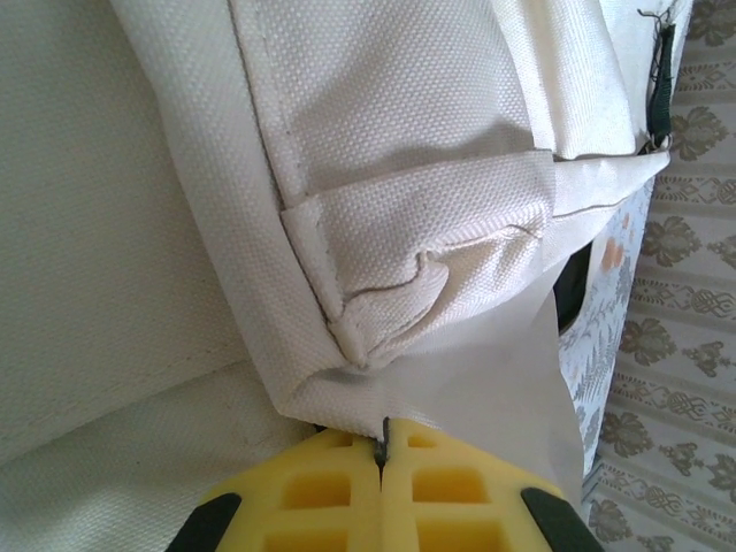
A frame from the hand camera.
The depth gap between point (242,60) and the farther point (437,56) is 2 centimetres.
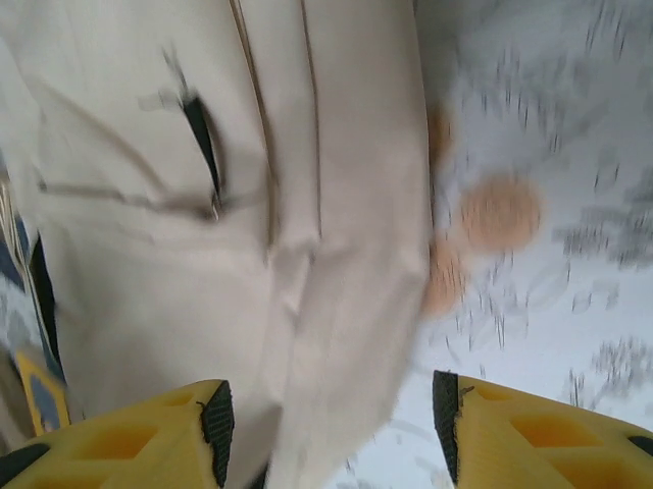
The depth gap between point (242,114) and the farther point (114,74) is 4 centimetres.
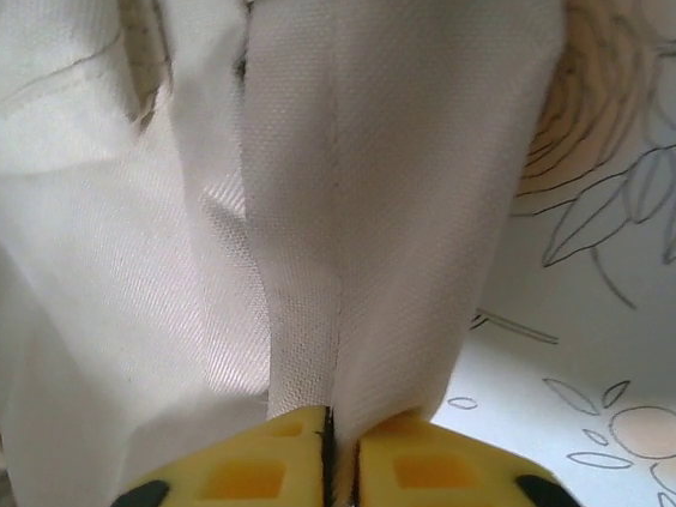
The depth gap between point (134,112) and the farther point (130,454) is 9 centimetres.
